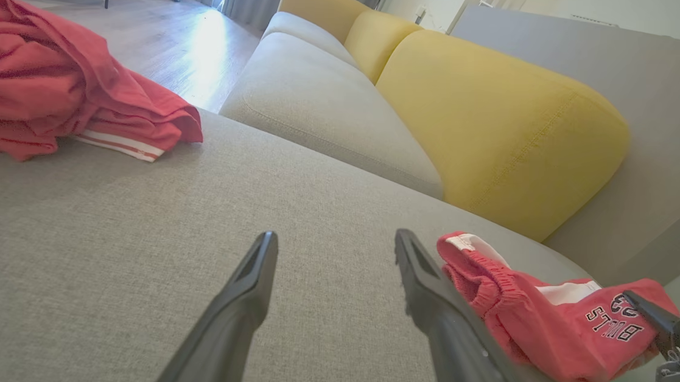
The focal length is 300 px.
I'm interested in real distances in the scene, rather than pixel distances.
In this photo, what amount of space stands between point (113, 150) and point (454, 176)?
74.7 centimetres

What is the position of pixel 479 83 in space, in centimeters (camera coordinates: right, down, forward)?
(39.2, -30.4, 86.2)

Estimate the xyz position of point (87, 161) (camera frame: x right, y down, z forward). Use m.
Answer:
(-0.203, -0.024, 0.231)

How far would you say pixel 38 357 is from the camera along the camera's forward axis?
12.6cm

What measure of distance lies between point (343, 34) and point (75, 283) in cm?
286.6

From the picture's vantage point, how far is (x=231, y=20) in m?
3.064

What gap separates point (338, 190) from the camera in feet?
1.216

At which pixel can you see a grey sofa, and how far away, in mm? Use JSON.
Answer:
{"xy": [322, 97], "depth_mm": 770}

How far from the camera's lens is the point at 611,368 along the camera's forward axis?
24.2 centimetres

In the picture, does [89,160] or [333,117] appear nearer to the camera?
[89,160]

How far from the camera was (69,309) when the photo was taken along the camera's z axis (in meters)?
0.147

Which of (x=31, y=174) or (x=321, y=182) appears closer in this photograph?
(x=31, y=174)

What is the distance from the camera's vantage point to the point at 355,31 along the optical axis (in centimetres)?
241.9

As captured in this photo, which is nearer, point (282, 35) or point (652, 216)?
point (652, 216)

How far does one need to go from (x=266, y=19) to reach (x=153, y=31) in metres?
1.850

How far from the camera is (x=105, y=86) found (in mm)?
221

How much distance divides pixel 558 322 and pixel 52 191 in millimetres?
405

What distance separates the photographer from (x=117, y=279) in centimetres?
17.0
